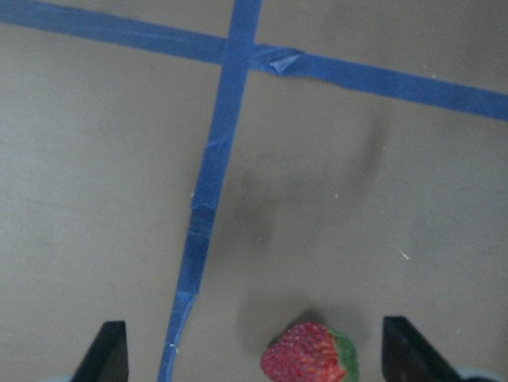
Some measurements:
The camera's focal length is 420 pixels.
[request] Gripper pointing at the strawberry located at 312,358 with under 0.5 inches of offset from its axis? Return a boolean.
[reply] false
